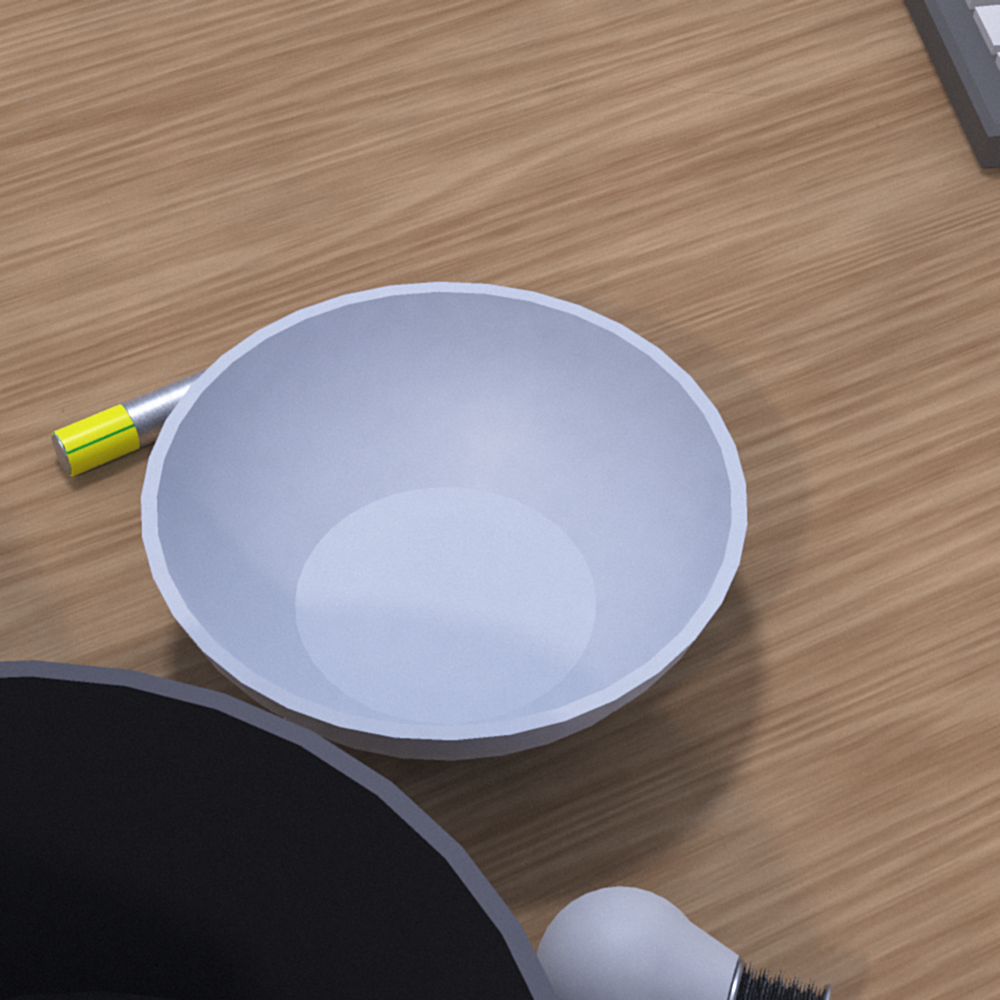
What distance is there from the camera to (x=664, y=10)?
0.593 m

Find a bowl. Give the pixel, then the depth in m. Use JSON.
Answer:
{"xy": [444, 517], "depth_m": 0.470}

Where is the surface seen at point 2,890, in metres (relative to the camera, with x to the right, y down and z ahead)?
(-0.083, 0.065, 0.370)

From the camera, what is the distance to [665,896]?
415 millimetres

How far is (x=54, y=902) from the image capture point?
374 millimetres

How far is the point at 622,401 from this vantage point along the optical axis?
0.462m

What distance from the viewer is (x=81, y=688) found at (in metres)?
0.329

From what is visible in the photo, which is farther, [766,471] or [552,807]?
[766,471]

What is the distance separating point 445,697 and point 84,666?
12.1 centimetres

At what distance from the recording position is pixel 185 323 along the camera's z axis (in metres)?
0.513

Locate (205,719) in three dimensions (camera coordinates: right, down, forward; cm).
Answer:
(-4.4, 3.3, 32.8)

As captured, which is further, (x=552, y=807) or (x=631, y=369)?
(x=631, y=369)

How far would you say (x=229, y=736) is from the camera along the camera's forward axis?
32.9 centimetres

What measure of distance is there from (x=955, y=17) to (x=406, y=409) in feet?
0.648

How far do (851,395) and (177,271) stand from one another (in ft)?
0.527

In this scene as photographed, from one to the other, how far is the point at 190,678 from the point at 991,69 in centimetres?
26.0

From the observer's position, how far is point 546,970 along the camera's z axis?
0.380 m

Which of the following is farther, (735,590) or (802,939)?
(735,590)
